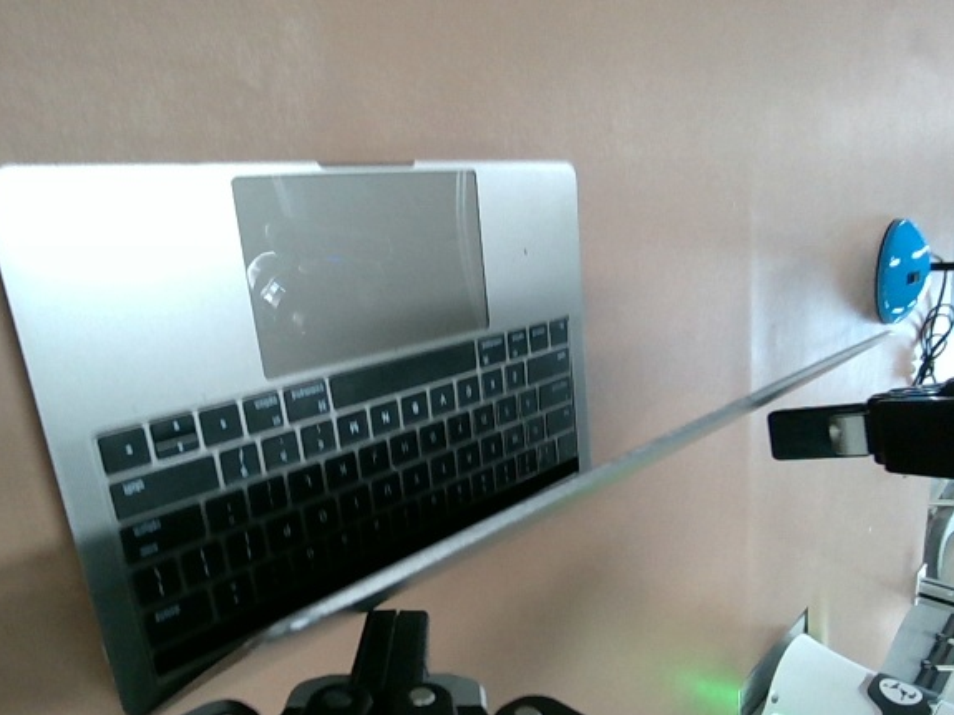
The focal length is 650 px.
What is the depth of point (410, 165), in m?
0.312
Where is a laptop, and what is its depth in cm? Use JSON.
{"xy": [317, 266], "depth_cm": 28.5}
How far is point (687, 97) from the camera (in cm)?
47.0
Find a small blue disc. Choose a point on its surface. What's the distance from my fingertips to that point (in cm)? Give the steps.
Where the fingertips would meet: pixel (397, 648), depth: about 16.4 cm
Small blue disc: pixel (901, 269), depth: about 82.0 cm
Forward = object depth - fingertip depth = 82.0 - 16.4 = 65.6 cm
Right of the fingertips: about 60.7 cm
Down from the fingertips: about -23.7 cm
Distance = sqrt(forward^2 + right^2 + down^2) = sqrt(65.6^2 + 60.7^2 + (-23.7)^2) = 92.5 cm
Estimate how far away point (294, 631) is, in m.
0.299
